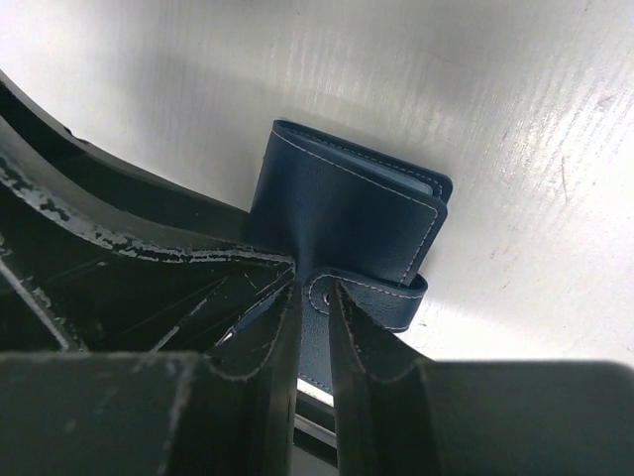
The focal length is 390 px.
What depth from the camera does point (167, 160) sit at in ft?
0.64

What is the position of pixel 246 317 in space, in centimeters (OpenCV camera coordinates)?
(-2.8, 2.9, 15.2)

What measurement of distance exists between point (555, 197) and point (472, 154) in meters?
0.03

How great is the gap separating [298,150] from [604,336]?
13.9 centimetres

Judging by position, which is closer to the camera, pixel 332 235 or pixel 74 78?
pixel 332 235

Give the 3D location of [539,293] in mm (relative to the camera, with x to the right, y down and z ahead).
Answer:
(87, 20, 152)

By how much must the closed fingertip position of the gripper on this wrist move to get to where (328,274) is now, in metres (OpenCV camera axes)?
(0.006, -0.005, 0.009)

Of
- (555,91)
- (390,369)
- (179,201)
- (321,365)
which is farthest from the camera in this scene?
(321,365)

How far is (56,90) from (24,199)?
0.537 ft

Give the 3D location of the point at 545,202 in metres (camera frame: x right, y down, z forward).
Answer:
(0.083, -0.015, 0.140)

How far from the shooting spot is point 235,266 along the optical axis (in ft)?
0.45

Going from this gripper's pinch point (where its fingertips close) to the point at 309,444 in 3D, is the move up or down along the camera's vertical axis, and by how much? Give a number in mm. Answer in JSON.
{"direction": "down", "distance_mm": 101}

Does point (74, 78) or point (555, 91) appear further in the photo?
point (74, 78)

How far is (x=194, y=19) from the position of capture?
0.538 ft

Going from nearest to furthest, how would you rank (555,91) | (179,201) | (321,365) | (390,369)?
(390,369)
(555,91)
(179,201)
(321,365)

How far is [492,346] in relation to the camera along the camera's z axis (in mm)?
166

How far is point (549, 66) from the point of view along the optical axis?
12.6cm

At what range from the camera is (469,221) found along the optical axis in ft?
0.50

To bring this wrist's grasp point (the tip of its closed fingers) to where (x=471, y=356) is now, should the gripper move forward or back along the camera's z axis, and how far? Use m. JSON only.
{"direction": "forward", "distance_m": 0.022}

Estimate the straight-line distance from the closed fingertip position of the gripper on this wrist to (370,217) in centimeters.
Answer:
3.5

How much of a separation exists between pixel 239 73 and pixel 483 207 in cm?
11.6

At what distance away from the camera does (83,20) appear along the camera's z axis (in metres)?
0.18

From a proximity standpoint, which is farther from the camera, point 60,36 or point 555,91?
point 60,36

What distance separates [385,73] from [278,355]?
114 millimetres

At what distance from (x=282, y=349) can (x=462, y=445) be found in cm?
5.8

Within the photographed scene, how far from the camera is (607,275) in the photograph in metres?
0.14

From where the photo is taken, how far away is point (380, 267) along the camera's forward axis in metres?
0.15
